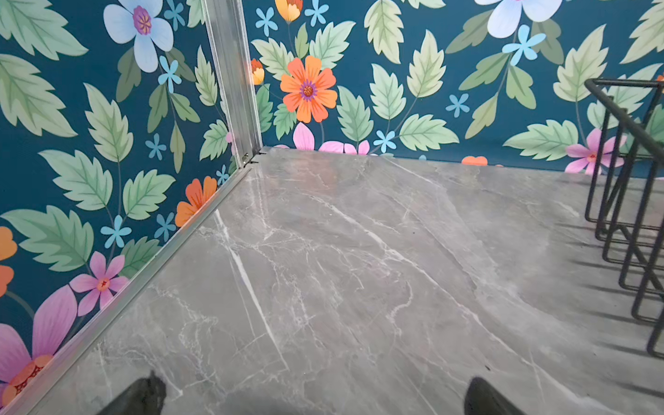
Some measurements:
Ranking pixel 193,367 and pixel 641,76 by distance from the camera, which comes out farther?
pixel 641,76
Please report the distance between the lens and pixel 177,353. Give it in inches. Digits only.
8.4
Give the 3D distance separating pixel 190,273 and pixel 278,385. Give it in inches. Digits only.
5.3
